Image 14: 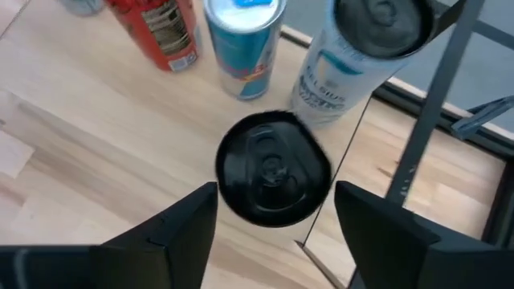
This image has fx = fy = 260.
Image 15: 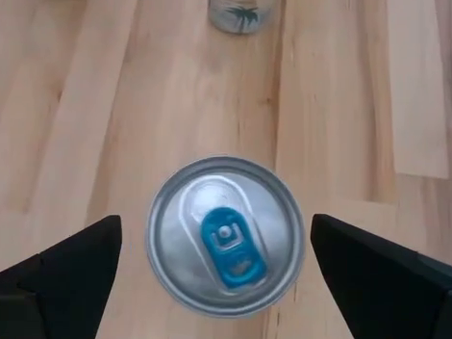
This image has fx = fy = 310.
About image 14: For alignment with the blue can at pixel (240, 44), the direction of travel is left.
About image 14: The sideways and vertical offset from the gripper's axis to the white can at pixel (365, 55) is five centimetres to the right and five centimetres up.
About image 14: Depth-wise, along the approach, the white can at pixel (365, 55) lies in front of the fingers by five centimetres.
